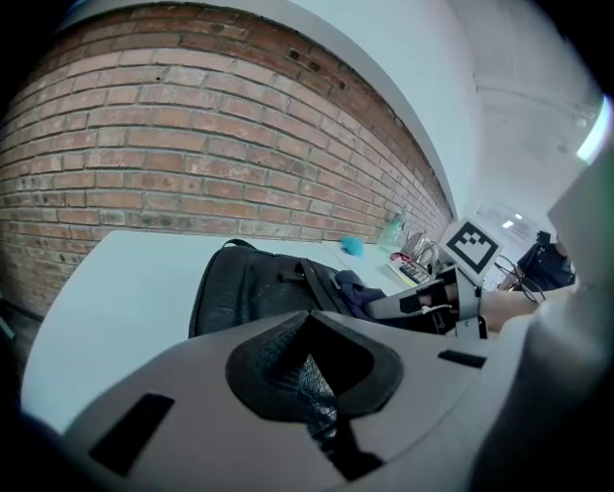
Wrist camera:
Q: The spot at pixel (386, 285) further away than the spot at pixel (219, 152)? Write 1 for yes and 0 for no.
A: 1
Q: distance from camera to the spot at pixel (248, 204)? Roughly is fine.
A: around 44 centimeters
Q: Camera-to-spot at pixel (227, 276) range? Roughly is fine.
A: around 15 centimeters
